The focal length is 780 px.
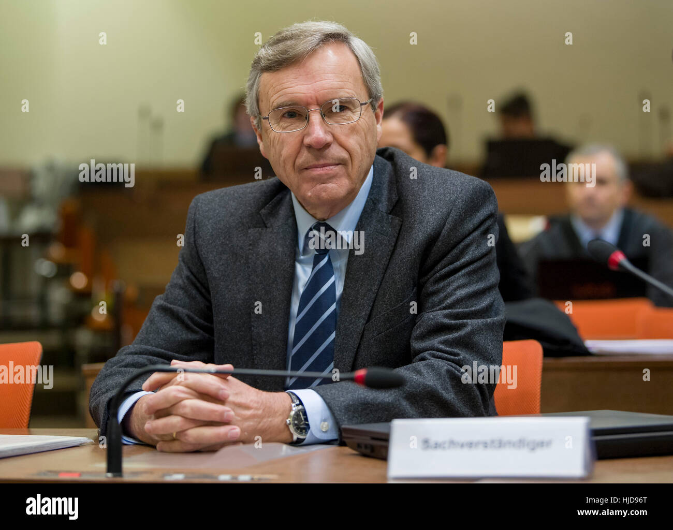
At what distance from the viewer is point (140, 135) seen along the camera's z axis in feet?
26.0

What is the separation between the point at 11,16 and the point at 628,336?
6783mm

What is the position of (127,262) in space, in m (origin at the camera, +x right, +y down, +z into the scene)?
(-1.82, -0.02, 6.82)

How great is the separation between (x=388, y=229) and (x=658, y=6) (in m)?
7.64

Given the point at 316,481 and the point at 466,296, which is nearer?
the point at 316,481

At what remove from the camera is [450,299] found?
1467 millimetres

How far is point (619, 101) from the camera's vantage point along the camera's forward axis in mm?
7961

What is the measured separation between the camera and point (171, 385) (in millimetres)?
1308

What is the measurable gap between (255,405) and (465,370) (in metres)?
0.38

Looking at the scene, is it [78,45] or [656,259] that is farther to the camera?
[78,45]

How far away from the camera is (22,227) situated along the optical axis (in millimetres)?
6637

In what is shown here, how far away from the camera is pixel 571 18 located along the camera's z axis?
8.03 metres

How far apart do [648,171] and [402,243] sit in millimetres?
5245

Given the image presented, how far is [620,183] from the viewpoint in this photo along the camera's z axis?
15.5 feet

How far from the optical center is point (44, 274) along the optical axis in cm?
616

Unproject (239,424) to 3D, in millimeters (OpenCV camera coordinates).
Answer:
(-156, 257, 1256)

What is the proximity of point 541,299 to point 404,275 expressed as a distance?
1041 millimetres

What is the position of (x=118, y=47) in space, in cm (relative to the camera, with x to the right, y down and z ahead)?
(-218, -218, 783)

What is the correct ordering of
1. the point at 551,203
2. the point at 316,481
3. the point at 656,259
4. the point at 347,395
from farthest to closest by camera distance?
the point at 551,203, the point at 656,259, the point at 347,395, the point at 316,481

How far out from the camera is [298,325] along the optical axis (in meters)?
1.62

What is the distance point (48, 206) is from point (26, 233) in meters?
0.57

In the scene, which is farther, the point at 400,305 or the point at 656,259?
the point at 656,259

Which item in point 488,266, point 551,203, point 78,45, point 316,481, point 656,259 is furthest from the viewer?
point 78,45
